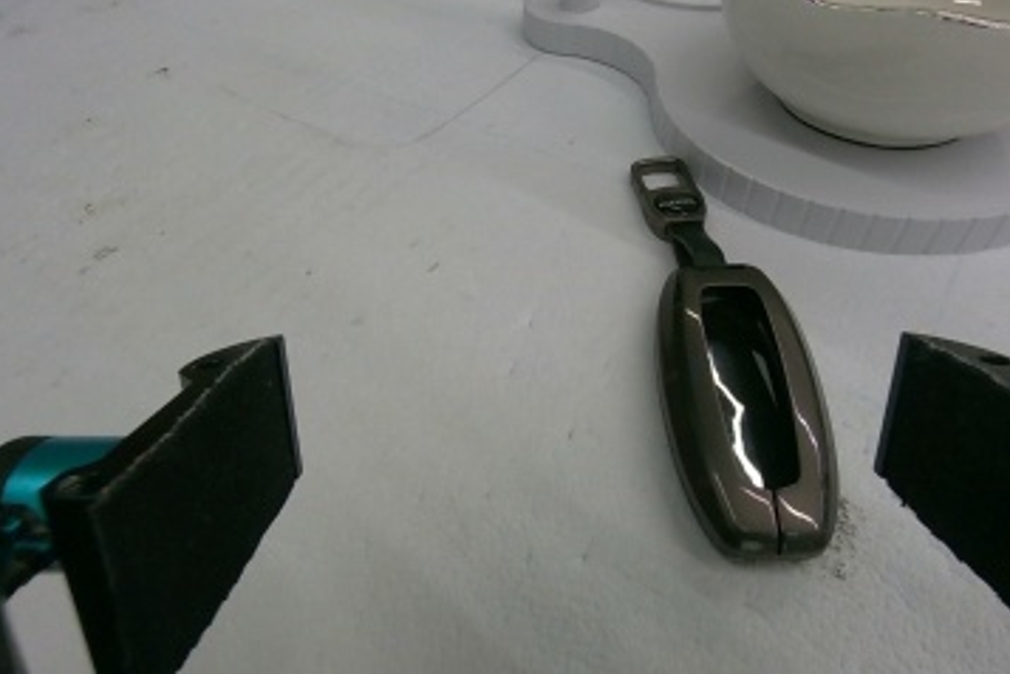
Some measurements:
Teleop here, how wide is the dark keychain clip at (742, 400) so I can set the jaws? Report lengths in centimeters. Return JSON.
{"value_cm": 4.0}
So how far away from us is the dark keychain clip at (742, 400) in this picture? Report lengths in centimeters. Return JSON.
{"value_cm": 15.8}
